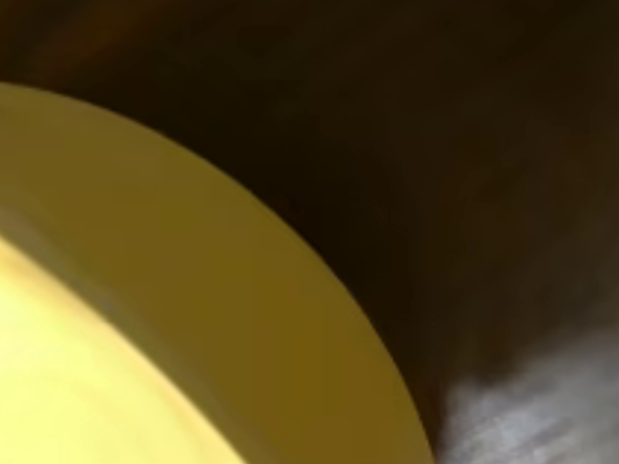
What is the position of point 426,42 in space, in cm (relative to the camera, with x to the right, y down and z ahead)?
(1.3, -2.1, 10.7)

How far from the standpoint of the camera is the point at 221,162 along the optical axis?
116 millimetres

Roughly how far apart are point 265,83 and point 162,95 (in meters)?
0.013

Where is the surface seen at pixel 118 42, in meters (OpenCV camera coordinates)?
(-0.022, -0.022, 0.115)

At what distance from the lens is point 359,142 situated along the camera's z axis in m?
0.112

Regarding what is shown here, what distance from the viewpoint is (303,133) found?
0.113 m

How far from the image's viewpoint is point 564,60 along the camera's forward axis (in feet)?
0.340

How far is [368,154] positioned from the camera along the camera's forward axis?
0.368 ft

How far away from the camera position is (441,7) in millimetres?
105

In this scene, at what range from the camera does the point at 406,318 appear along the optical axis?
117 millimetres

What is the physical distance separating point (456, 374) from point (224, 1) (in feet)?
0.171

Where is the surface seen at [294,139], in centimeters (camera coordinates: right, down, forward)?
(-0.1, -1.1, 11.3)

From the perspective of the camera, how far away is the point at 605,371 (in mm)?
113

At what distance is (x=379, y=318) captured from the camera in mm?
117
